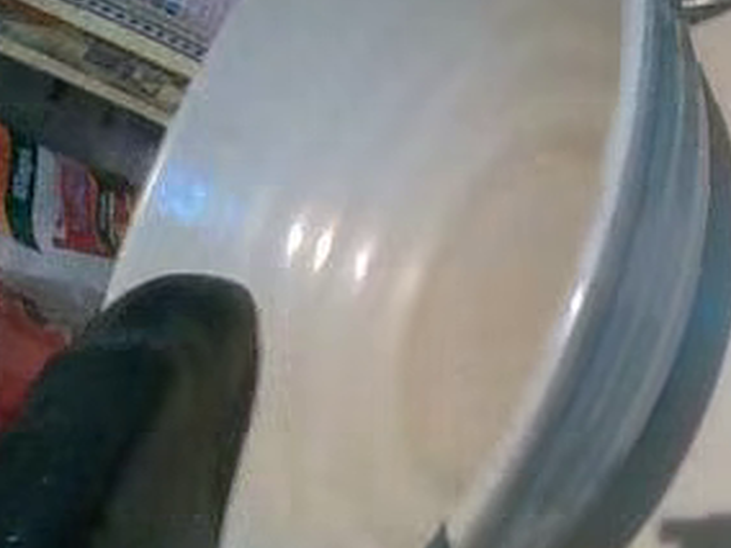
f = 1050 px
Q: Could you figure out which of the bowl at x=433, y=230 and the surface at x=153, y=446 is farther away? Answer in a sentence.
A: The farther one is the bowl at x=433, y=230.
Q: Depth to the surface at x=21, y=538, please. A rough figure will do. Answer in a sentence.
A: The surface at x=21, y=538 sits about 6cm away.
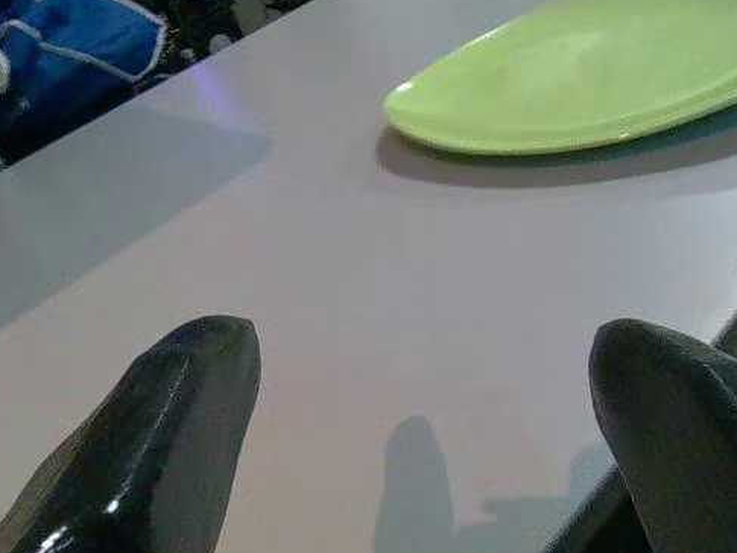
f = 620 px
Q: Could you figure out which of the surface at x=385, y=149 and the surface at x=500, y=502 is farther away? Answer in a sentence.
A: The farther one is the surface at x=385, y=149.
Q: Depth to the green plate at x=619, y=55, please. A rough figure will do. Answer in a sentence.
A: The green plate at x=619, y=55 sits about 35cm away.
